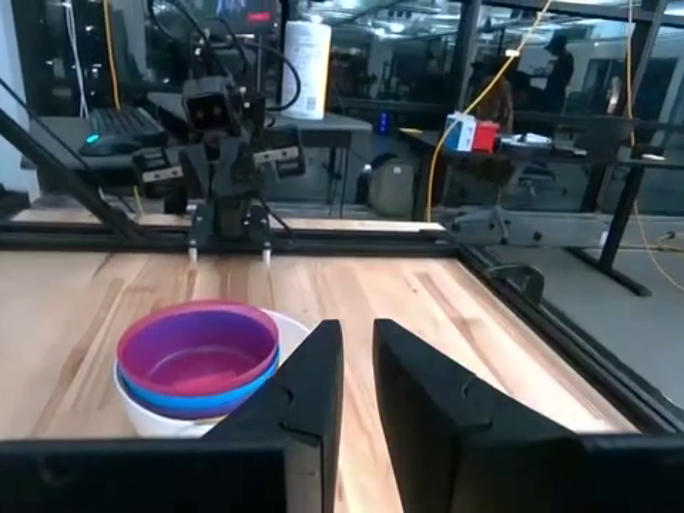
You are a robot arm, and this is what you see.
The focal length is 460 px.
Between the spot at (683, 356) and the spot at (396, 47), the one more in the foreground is the spot at (683, 356).
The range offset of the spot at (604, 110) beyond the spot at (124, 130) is 280 cm.
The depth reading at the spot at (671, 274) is 355 cm.
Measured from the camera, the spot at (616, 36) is 374 cm away.
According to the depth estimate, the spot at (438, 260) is 76 cm from the camera.
